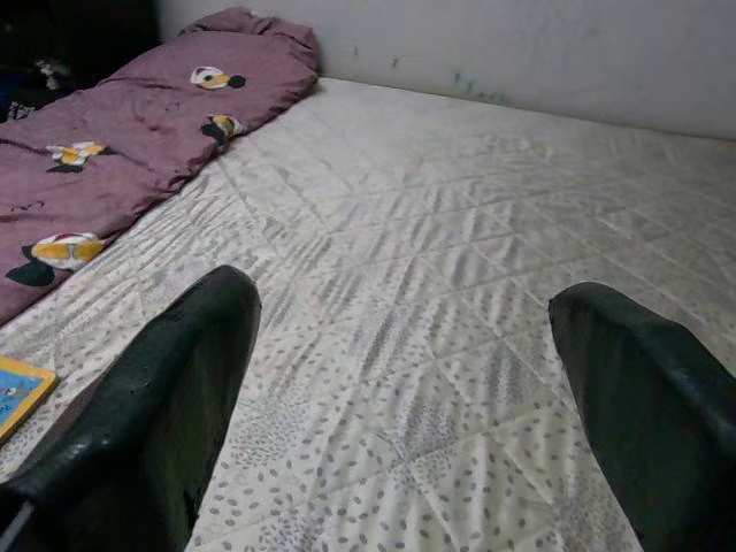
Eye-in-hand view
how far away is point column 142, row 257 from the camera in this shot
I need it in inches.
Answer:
Approx. 26.3 inches
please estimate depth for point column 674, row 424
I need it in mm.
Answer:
Approx. 66 millimetres
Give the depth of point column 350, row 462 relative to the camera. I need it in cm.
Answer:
Approx. 43.8 centimetres
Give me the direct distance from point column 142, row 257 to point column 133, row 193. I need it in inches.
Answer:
Approx. 6.2 inches
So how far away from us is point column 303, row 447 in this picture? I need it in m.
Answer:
Approx. 0.447 metres
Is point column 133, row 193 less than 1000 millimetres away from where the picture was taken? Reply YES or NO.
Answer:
YES
